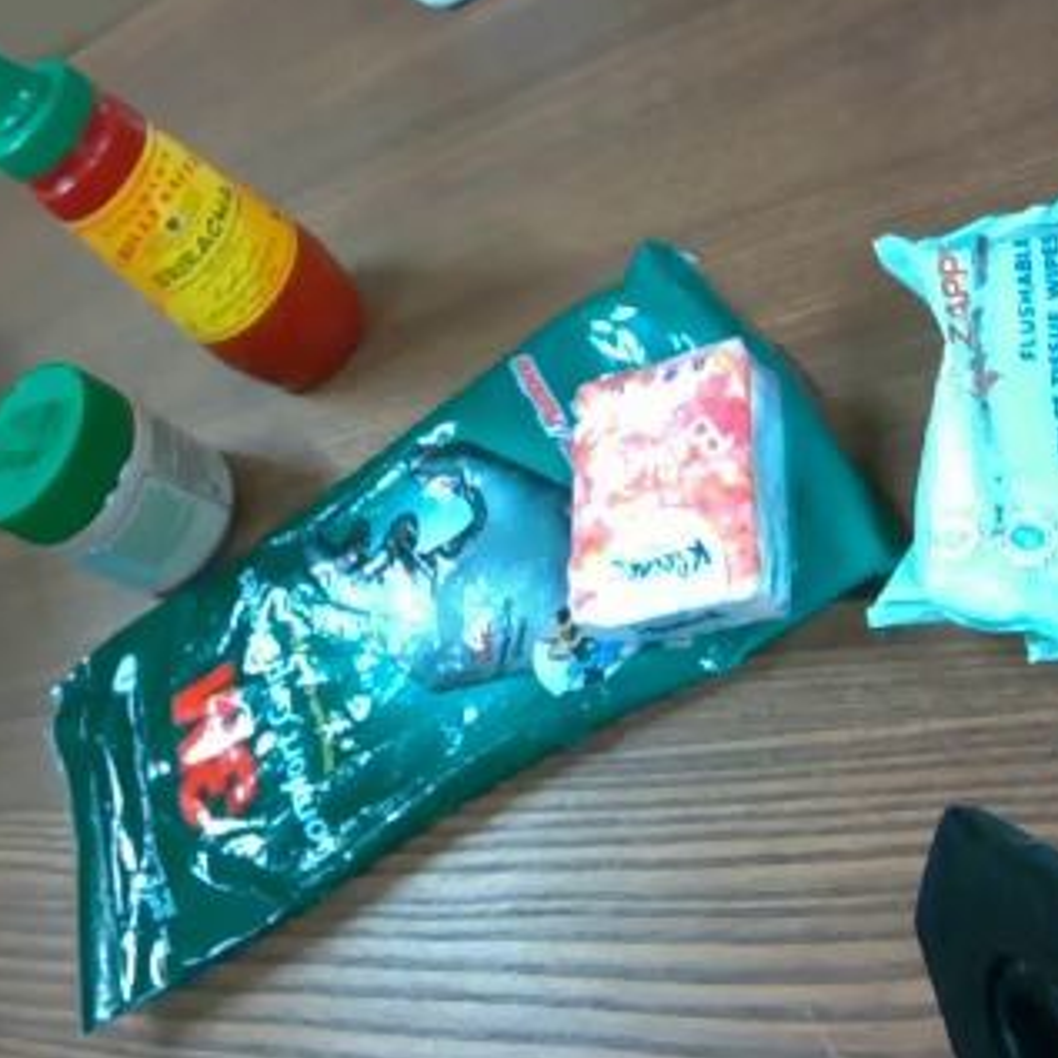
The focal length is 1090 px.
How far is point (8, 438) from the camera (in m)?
0.403
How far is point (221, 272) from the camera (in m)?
0.386
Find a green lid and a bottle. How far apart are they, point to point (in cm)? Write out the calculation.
Green lid: pixel (58, 442), depth: about 38.1 cm
Bottle: pixel (245, 278), depth: about 39.0 cm
Offset in the image plane: about 8.7 cm
Depth offset = 39.0 - 38.1 = 0.9 cm
Total distance = sqrt(offset in the image plane^2 + depth offset^2) = sqrt(8.7^2 + 0.9^2) = 8.7 cm
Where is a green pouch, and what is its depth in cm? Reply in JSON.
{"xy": [332, 692], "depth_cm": 35.1}
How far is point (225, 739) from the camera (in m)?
0.366
